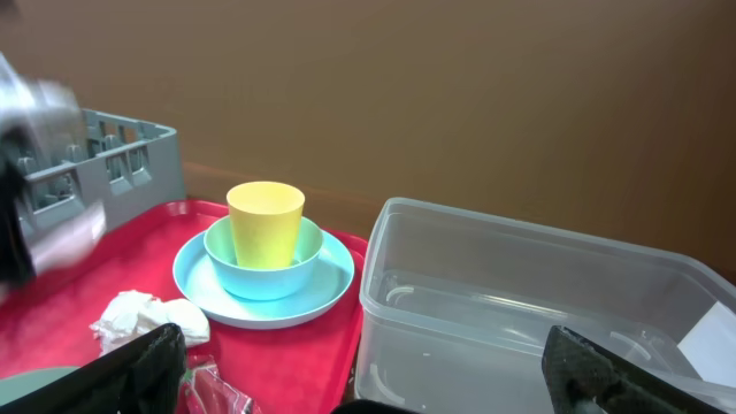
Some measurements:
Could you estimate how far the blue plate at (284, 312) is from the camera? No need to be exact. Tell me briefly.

That's 0.35 m.

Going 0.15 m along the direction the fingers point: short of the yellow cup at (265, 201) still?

yes

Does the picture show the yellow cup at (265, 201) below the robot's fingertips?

No.

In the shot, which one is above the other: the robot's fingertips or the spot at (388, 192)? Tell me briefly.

The spot at (388, 192) appears above the robot's fingertips in the shot.

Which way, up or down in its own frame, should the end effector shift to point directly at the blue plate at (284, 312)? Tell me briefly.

Move down.

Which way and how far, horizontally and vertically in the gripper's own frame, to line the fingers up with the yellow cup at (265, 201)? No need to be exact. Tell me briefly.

Go 0.10 m to the left and 0.08 m down.

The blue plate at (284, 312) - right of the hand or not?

no

